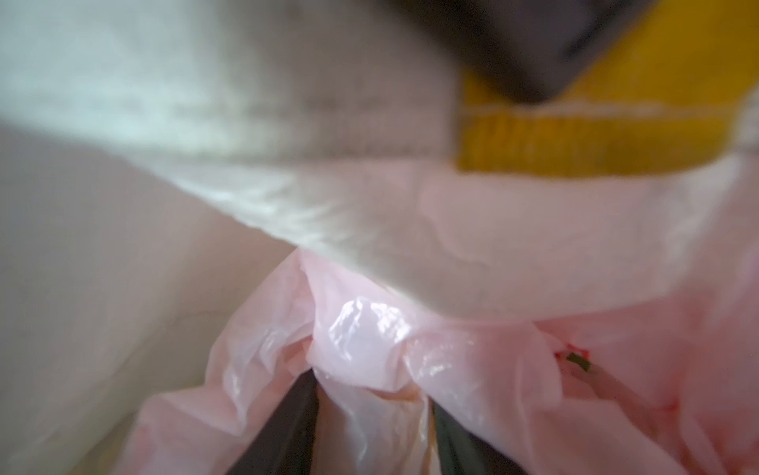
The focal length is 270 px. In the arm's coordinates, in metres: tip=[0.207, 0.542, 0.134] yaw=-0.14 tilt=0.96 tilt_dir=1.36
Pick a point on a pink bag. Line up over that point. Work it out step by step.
Pink bag: pixel (361, 337)
Where the gripper would land: (372, 383)
Error right in the image ≈ -0.005 m
Error up in the image ≈ 0.012 m
Image right, in the arm's axes = (cos(yaw), sin(yaw)) = (cos(-0.14), sin(-0.14)) = (0.990, -0.140)
Image up, in the arm's axes = (-sin(yaw), cos(yaw)) = (0.140, 0.990)
Move = error right × image right + error up × image up = -0.005 × (0.990, -0.140) + 0.012 × (0.140, 0.990) = (-0.003, 0.013) m
Goal = tip + move = (0.207, 0.542) + (-0.003, 0.013) = (0.204, 0.555) m
Distance to move = √((-0.003)² + 0.013²) = 0.013 m
Already lined up (within 0.02 m)? 0.013 < 0.02, so yes
